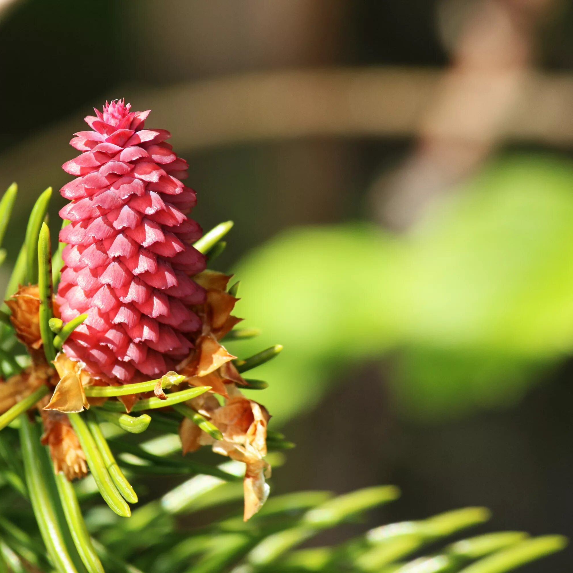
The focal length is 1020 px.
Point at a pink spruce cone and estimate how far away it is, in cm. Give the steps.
Position in the image: (130, 249)
Endpoints: (122, 100), (135, 380)
Size in the image = √((135 − 122)² + (380 − 100)²) = 280 px
True size ≈ 3.4 cm
Distance = focal length × true size ÷ size in the image = 1020 × 3.4 ÷ 280 = 12.4 cm
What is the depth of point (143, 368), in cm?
12.7
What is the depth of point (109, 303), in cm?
12.3
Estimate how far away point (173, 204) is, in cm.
12.6
